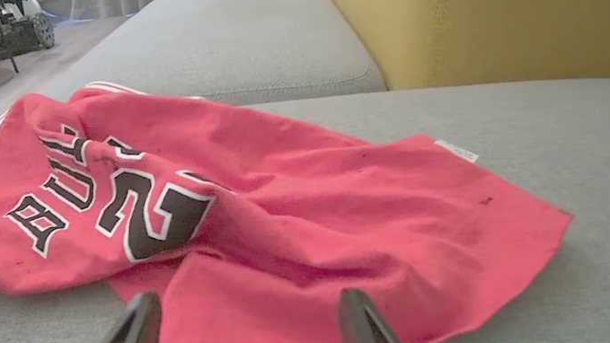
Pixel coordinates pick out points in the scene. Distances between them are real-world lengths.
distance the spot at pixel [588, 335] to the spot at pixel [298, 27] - 29 inches.
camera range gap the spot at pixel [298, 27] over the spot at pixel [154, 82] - 7 inches.
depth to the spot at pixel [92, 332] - 8 inches.
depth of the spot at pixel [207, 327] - 7 inches.
